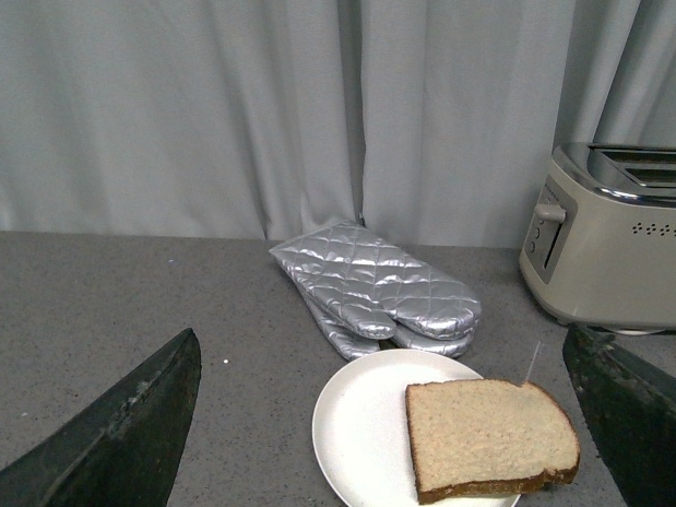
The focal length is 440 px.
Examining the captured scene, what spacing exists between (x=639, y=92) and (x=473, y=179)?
0.23 meters

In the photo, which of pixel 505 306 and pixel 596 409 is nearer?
pixel 596 409

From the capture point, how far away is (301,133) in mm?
580

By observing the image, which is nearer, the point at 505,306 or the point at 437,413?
the point at 437,413

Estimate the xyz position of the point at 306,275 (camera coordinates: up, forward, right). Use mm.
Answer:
(-28, 545, -39)

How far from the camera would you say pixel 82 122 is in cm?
59.5

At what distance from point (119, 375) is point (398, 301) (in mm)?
308

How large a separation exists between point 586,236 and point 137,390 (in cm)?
49.0

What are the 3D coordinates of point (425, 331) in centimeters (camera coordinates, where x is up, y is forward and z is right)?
(-8.4, 47.1, 9.4)

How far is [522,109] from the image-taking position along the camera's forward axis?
1.814 ft

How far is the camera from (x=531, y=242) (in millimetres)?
560

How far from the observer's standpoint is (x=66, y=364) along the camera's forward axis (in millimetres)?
454

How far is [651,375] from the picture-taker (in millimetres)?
77

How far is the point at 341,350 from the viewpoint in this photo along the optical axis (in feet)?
1.55

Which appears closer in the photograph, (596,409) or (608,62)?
(596,409)

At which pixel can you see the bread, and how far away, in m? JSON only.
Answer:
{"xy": [489, 436], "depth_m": 0.369}

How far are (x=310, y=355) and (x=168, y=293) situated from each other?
21.6 cm

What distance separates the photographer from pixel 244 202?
2.141ft
